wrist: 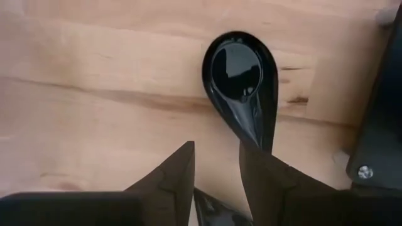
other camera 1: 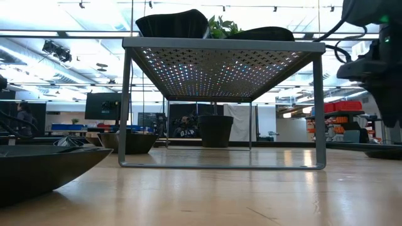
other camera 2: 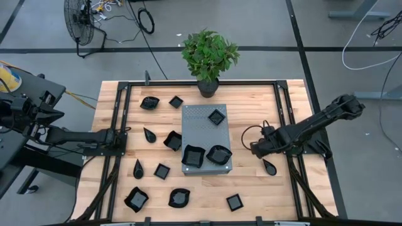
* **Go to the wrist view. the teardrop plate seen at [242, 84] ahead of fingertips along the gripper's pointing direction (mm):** 49
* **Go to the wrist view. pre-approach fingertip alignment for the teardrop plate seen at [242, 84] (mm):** 20 right; 24 up
